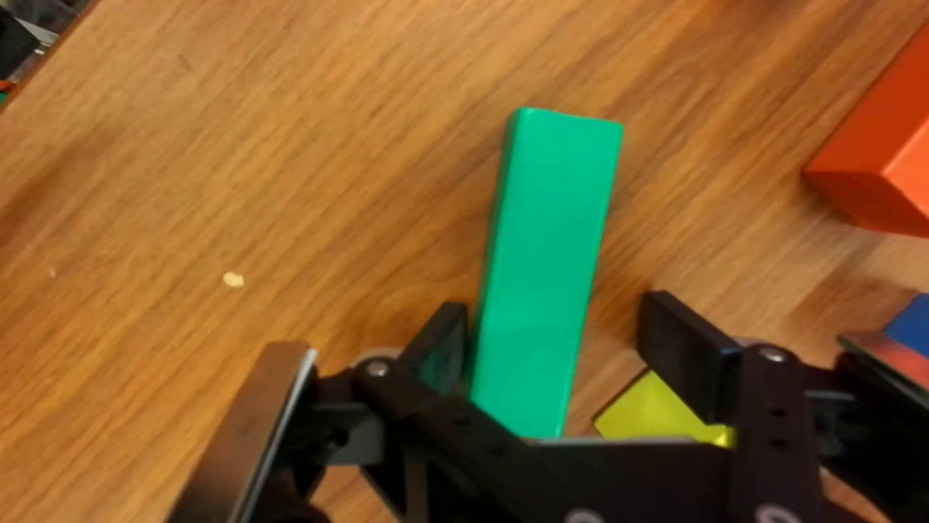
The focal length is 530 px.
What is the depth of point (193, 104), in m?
0.157
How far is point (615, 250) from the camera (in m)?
0.179
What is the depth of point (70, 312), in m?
0.165
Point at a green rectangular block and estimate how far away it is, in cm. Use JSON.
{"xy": [546, 262], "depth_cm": 15.7}
